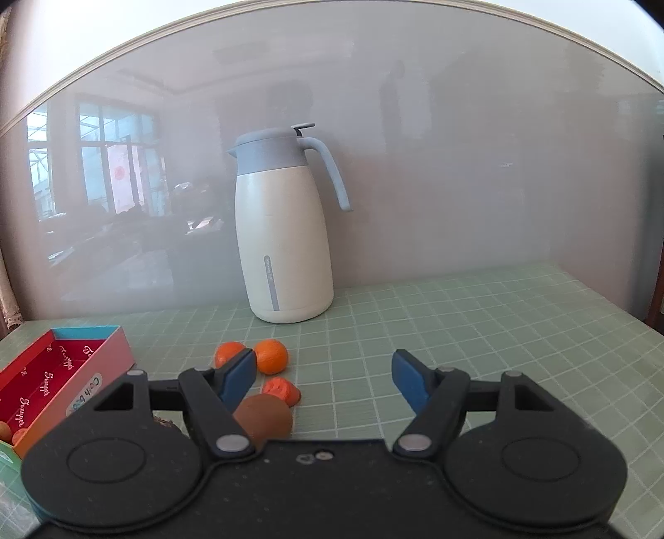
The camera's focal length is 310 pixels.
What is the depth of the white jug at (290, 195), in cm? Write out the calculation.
Physical size ~ 25.5 cm
Edges: (282, 128), (306, 319)
Apparent size = sqrt((306 - 282)**2 + (319 - 128)**2) = 193 px
Distance = focal length * physical size / apparent size = 310 * 25.5 / 193 = 41.0 cm
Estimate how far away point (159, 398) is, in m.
0.080
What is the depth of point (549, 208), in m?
0.493
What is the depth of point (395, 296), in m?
0.458
